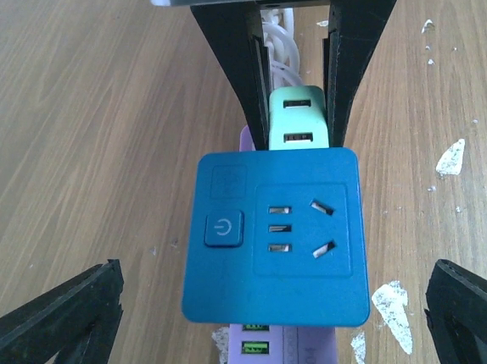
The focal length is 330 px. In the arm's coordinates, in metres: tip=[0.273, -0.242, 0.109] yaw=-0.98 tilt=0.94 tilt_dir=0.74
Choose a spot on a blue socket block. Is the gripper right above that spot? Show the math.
Blue socket block: at (276, 257)
Where the gripper would land: (278, 286)
Error right in the image: about -0.001 m
Error up in the image: about 0.010 m
Image right, in the arm's axes = (cos(yaw), sin(yaw)) = (cos(-0.98), sin(-0.98)) = (0.557, -0.830)
Image up, in the arm's axes = (-sin(yaw), cos(yaw)) = (0.830, 0.557)
Move = error right * image right + error up * image up = -0.001 * (0.557, -0.830) + 0.010 * (0.830, 0.557) = (0.008, 0.006) m
Target = tip + move = (0.273, -0.242) + (0.008, 0.006) = (0.281, -0.236) m
Length of the move = sqrt(0.008^2 + 0.006^2) = 0.010 m
Lined up (within 0.02 m)? 0.010 < 0.02, so yes
